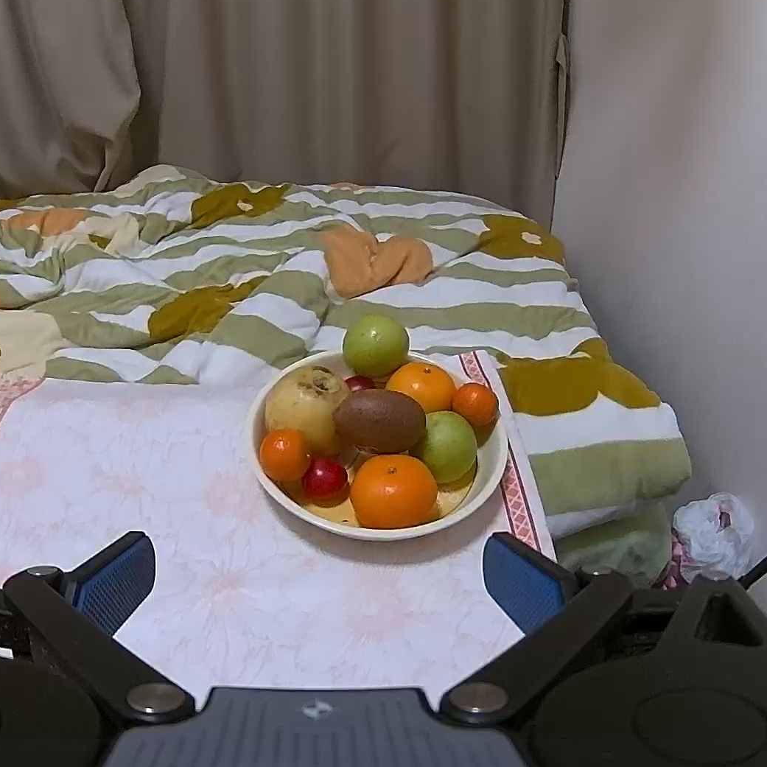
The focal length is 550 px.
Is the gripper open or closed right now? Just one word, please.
Open
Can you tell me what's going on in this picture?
A gripper faces a round bowl of assorted fruit on a pale floral cloth, with a striped, flower-patterned blanket on a bed and a curtain behind it.
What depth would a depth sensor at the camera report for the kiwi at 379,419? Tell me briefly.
37.2 cm or so.
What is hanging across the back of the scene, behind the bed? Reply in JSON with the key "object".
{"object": "curtain"}
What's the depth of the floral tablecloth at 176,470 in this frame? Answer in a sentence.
I'd estimate 43.2 cm.
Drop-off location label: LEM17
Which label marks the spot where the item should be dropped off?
LEM17
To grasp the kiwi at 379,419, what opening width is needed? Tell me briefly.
Approximately 4.4 cm.
